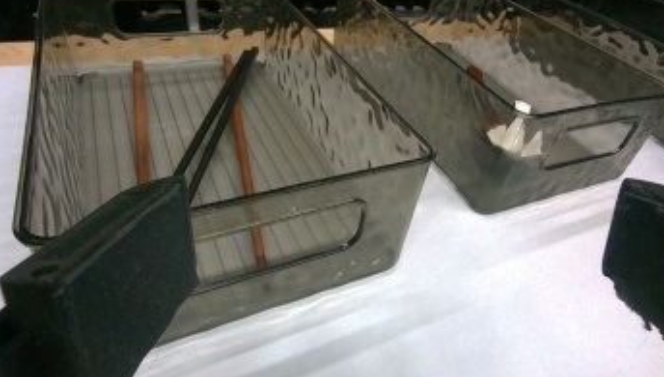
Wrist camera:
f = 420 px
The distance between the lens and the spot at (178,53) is 36.6 cm.
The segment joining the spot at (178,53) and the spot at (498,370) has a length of 34.0 cm.
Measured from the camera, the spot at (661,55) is 34.9 cm away.
